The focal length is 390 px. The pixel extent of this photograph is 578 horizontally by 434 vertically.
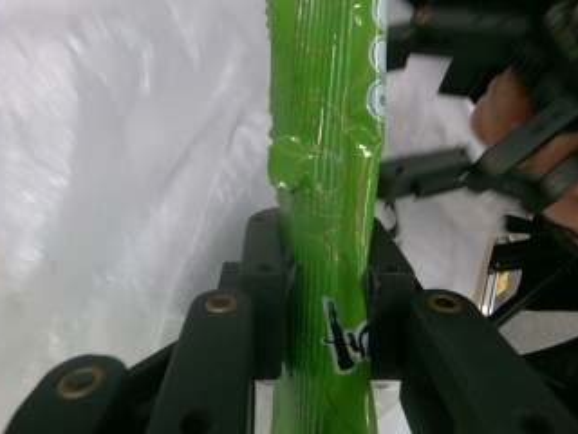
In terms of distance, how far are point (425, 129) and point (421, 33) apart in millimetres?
142

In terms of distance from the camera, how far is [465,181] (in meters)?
0.17

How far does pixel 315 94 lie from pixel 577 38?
0.447 feet

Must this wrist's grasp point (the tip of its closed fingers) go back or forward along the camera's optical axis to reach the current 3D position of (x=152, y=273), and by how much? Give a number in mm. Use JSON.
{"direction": "forward", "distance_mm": 68}

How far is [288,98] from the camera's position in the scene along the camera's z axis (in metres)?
0.09

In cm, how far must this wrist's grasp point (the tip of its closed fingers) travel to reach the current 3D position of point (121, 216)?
10.7

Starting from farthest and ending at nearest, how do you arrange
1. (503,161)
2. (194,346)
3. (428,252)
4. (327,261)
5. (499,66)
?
1. (428,252)
2. (499,66)
3. (503,161)
4. (327,261)
5. (194,346)

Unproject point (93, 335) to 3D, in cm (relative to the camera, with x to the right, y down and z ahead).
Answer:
(-8.3, 5.0, 16.1)

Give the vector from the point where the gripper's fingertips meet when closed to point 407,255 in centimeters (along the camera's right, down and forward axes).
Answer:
(7.9, 2.0, 16.9)

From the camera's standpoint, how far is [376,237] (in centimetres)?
9.3

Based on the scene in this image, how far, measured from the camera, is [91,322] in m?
0.16

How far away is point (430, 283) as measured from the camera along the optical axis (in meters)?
0.29

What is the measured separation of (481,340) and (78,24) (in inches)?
8.29

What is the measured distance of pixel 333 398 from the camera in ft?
0.25

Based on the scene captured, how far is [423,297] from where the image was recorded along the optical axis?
7.5 centimetres

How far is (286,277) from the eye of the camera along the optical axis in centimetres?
8.3

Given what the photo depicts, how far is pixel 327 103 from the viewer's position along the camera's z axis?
0.08 metres

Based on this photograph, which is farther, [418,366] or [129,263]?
[129,263]

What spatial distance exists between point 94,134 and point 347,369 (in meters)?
0.16

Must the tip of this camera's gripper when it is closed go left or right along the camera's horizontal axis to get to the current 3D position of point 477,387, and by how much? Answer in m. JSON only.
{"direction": "right", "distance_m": 0.021}

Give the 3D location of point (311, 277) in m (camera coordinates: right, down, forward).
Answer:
(0.005, 0.013, 0.082)

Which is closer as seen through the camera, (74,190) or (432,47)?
(74,190)

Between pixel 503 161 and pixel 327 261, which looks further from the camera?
pixel 503 161

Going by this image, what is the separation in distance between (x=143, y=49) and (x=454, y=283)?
0.27 meters

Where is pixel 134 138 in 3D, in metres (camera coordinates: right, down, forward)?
(-0.076, -0.039, 0.189)

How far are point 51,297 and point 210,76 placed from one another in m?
0.14

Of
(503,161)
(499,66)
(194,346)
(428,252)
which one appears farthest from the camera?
(428,252)
